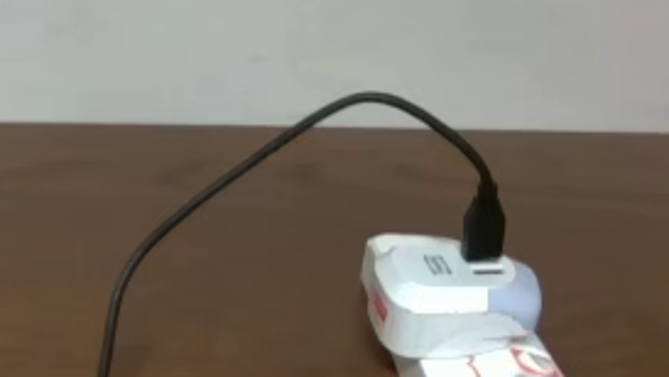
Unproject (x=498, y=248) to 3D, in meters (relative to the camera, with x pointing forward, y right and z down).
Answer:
(0.364, 0.069, 0.027)

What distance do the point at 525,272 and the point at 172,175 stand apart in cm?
26.0

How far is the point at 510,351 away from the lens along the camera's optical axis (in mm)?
357

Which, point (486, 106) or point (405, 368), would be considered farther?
point (486, 106)

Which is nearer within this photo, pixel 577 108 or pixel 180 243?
pixel 180 243

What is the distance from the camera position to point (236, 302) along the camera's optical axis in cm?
41.3

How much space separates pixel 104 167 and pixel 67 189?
0.134ft

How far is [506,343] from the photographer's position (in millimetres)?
358

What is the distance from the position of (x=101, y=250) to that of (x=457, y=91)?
1.077 feet

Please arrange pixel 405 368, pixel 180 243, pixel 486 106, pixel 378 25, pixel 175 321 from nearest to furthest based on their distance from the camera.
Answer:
pixel 405 368
pixel 175 321
pixel 180 243
pixel 378 25
pixel 486 106

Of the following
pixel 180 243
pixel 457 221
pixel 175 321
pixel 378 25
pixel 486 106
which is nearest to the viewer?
pixel 175 321

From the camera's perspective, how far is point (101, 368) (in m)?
0.346

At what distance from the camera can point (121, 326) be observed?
0.382 m

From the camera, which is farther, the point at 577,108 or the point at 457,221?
the point at 577,108

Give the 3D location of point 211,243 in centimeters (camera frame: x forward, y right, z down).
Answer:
(46.2, -7.2, 3.2)

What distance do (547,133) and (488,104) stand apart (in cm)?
5.5

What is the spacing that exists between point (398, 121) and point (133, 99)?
208mm

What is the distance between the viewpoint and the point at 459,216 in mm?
527

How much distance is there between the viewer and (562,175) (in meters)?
0.613

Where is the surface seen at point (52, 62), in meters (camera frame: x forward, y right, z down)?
(0.573, -0.209, -0.095)

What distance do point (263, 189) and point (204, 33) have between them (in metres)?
0.139

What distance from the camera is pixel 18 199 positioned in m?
0.481

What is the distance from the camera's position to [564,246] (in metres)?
0.513
